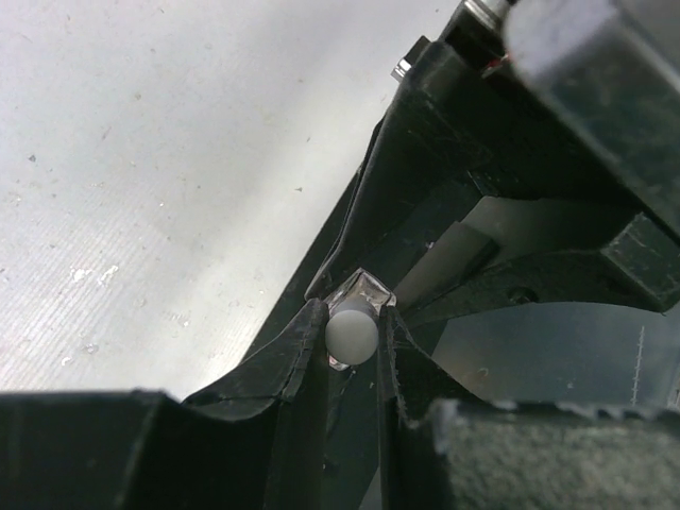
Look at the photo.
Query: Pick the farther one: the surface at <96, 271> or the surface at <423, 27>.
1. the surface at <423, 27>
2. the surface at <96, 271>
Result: 1.
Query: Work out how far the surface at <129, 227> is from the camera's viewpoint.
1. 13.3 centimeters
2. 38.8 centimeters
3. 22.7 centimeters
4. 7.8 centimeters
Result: 2.
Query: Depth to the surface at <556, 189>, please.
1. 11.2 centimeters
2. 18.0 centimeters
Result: 1.
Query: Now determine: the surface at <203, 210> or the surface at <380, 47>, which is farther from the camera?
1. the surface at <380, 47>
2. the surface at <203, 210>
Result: 1.
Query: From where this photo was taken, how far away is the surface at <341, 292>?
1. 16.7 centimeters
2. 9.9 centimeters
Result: 1.
